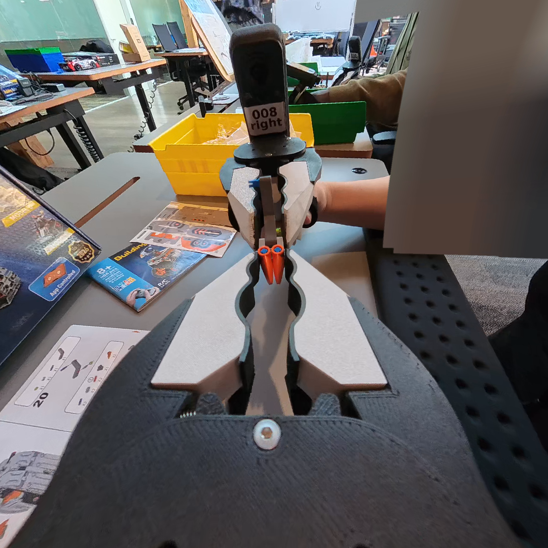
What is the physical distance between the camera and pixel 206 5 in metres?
0.987

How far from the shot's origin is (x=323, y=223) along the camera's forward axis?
1.333 ft

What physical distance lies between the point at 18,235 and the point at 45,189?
97.09 inches

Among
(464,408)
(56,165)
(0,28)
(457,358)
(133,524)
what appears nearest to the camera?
(133,524)

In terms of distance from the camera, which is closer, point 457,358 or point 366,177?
point 457,358

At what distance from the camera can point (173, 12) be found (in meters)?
4.734

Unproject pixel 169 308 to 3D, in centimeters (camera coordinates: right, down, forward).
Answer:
(-13.1, 4.4, 28.9)

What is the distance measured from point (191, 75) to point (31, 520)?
4.988 m

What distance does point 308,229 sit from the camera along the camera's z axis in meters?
0.396

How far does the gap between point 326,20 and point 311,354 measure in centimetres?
387.3

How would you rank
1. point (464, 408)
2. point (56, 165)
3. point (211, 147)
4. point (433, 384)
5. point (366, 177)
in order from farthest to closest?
1. point (56, 165)
2. point (366, 177)
3. point (211, 147)
4. point (464, 408)
5. point (433, 384)

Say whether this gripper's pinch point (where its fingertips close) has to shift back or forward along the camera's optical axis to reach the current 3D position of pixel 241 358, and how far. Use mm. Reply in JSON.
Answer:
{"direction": "back", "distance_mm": 81}

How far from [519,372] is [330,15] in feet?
12.499

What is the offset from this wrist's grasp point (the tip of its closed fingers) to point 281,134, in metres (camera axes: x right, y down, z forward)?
(0.009, -0.135, 0.092)

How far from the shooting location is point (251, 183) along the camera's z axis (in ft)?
0.564

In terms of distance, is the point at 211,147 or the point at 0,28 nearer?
the point at 211,147

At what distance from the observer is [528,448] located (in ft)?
0.552

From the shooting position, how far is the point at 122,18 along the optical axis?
4539 mm

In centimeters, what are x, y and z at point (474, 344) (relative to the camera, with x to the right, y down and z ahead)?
(19.6, 6.9, 22.5)

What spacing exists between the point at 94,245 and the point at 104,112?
528.9 cm

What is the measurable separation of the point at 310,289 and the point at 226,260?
0.864 ft

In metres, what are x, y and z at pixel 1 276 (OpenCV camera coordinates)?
(-0.277, 0.002, 0.234)

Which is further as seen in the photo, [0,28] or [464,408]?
[0,28]

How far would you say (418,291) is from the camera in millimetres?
269

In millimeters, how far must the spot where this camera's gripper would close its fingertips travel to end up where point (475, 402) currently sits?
209

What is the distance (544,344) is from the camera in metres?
0.206

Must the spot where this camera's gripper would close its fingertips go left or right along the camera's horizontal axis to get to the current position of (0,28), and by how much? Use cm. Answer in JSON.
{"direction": "left", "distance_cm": 357.5}
